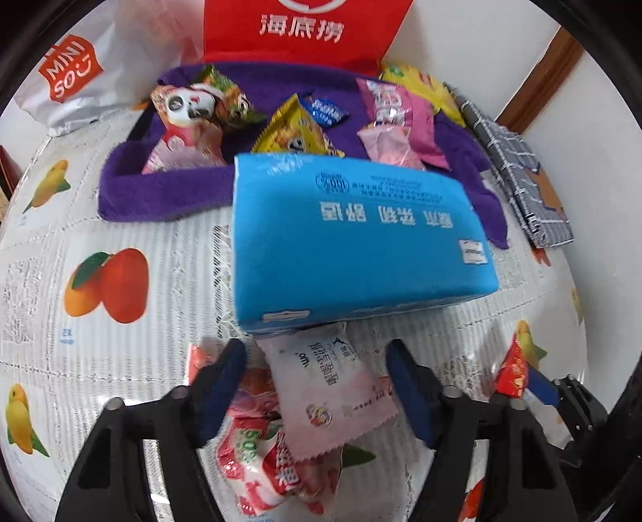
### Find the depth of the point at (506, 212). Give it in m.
0.255 m.

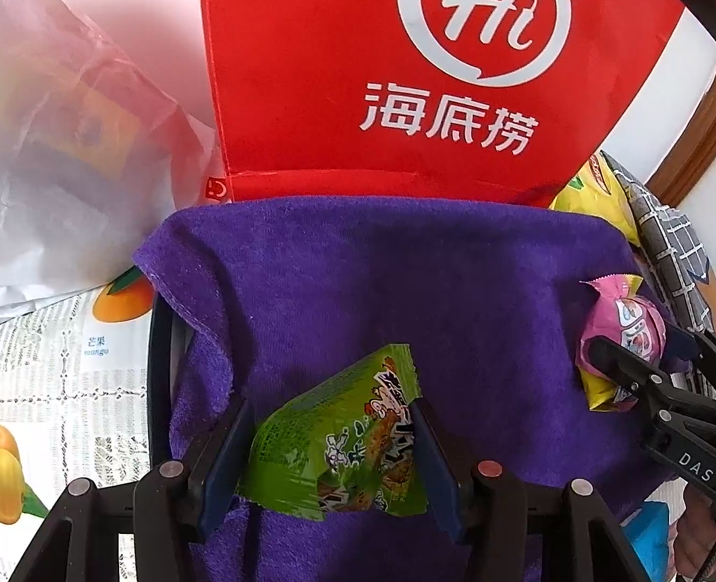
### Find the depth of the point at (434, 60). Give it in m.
0.115 m.

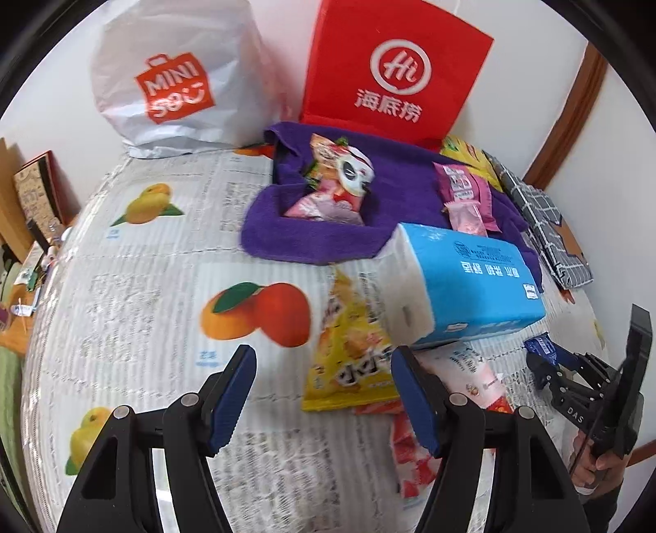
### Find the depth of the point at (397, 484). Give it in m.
0.124 m.

